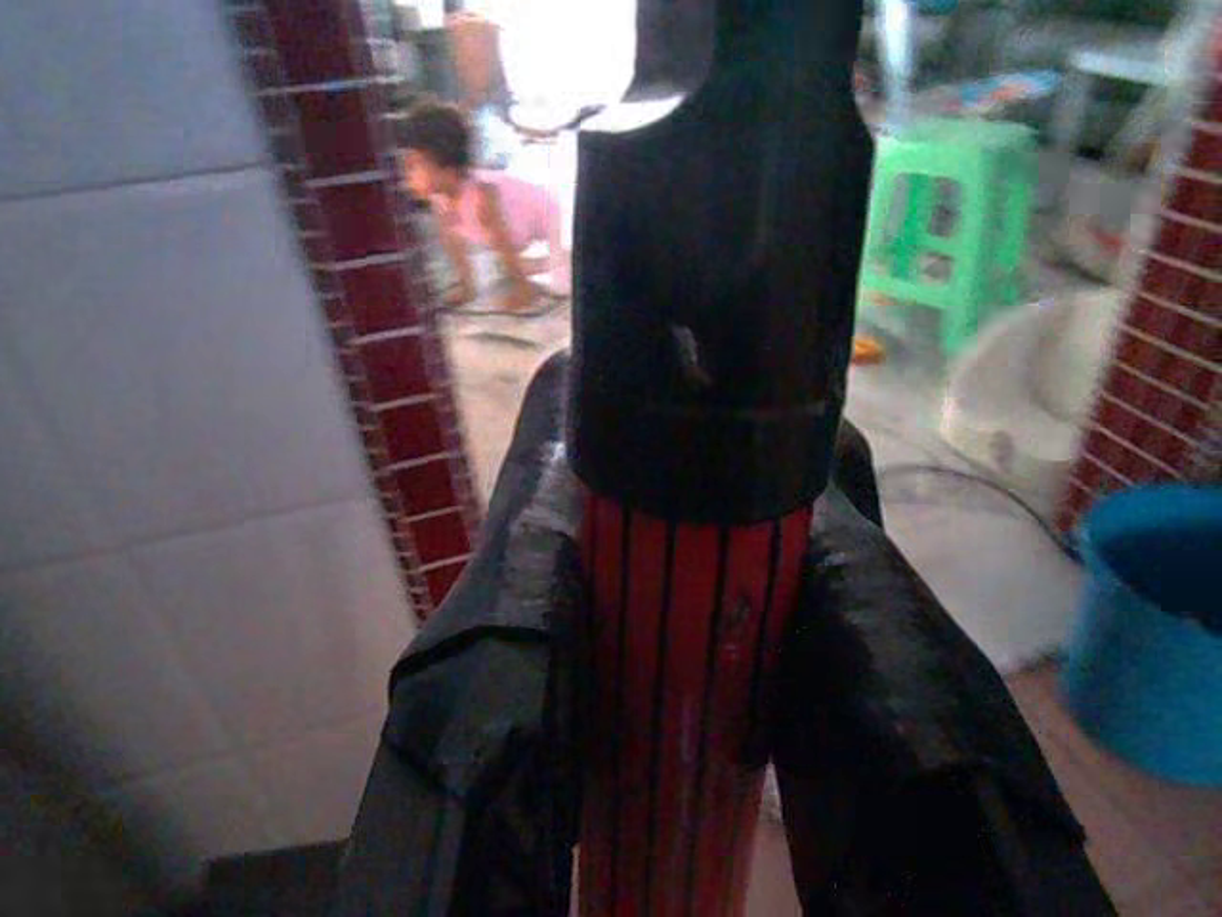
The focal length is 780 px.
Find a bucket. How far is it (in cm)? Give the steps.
Location: (1138, 543)
Edge pixels: (1140, 488), (1140, 767)
Apparent size = 767 − 488 = 279 px
True size ≈ 31.3 cm
Depth = focal length × true size ÷ apparent size = 780 × 31.3 ÷ 279 = 87.5 cm
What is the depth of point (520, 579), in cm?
6.5
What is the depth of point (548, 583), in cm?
6.5
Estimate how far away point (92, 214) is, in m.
0.415
